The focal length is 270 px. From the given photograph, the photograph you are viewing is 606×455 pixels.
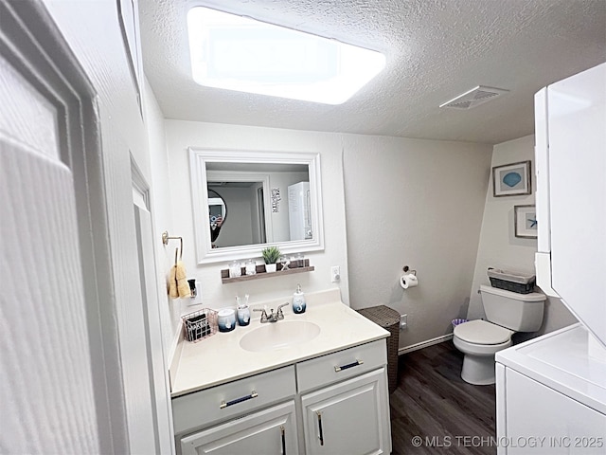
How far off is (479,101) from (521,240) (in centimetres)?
156

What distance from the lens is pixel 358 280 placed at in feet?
7.59

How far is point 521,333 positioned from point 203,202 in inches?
116

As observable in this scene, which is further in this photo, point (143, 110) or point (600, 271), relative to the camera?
point (600, 271)

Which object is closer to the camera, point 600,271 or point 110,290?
point 110,290

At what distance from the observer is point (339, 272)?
2090 millimetres

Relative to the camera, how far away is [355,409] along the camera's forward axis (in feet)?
4.75

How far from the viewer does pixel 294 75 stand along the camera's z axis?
1.32 m

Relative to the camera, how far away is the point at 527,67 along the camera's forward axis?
4.18ft

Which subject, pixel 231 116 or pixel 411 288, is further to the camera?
pixel 411 288

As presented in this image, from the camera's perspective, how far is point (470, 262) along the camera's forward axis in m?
2.84

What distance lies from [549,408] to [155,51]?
6.71ft

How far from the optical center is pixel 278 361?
128cm

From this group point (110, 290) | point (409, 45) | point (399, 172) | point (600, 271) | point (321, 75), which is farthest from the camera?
point (399, 172)

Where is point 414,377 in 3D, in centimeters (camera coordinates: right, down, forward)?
(94, 127, 230)

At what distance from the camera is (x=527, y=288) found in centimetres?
227

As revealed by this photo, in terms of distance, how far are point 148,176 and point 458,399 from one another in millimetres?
2528

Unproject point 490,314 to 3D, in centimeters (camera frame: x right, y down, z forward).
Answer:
(170, 78, 246)

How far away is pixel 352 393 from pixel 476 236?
2.24m

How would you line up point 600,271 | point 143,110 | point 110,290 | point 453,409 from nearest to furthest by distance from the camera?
point 110,290 < point 143,110 < point 600,271 < point 453,409

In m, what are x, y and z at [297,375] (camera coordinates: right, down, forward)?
(-0.03, 0.72, 1.32)

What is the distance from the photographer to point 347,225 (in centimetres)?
224

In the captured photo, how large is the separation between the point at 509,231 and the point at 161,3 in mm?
3087
